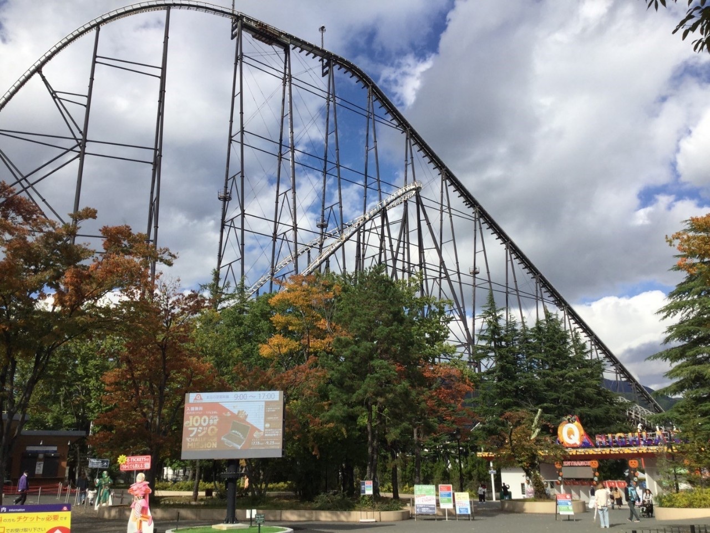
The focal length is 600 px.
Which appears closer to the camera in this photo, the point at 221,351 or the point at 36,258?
the point at 36,258

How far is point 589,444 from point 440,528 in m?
16.8

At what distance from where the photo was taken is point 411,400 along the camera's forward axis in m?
23.0

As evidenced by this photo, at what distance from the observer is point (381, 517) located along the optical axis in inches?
807

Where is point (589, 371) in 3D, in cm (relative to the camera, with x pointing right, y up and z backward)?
(1546, -693, -3959)

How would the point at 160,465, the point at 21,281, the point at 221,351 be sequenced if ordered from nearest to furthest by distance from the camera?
the point at 21,281
the point at 221,351
the point at 160,465

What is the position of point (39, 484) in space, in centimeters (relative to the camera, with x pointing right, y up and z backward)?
(-1594, -1101, -3028)

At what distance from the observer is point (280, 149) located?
37906 millimetres

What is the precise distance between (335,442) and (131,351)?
933 cm

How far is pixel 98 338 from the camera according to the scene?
1756 cm

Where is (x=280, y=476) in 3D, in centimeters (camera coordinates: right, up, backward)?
(-386, -1084, -3106)

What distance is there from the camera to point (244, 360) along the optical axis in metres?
28.4

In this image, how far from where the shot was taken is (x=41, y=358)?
52.7 ft

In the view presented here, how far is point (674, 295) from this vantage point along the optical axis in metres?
27.5

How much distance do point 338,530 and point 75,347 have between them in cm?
2064

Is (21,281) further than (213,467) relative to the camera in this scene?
No

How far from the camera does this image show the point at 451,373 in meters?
29.9

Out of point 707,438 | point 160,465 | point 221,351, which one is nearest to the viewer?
point 707,438

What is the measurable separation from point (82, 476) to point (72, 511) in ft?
42.3

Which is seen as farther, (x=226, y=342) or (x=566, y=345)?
(x=566, y=345)

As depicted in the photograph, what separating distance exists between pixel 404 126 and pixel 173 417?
29766 mm

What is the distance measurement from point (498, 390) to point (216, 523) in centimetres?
2174

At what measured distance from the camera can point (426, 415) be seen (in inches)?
1019
